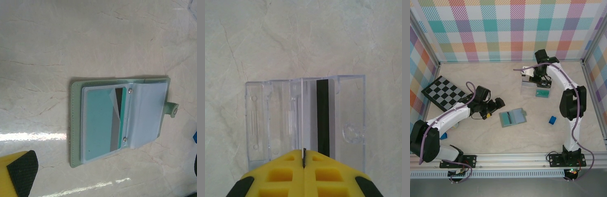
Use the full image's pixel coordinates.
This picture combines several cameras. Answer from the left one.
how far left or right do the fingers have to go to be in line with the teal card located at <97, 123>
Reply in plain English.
Laterally, the teal card located at <97, 123> lies away from the gripper tips by 0.8 inches to the left.
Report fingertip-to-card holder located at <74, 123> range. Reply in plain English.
The card holder located at <74, 123> is located 3.7 inches from the end effector's fingertips.
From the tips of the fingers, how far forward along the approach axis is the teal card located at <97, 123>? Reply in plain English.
The forward distance from the fingertips along the tool axis to the teal card located at <97, 123> is 3.4 inches.
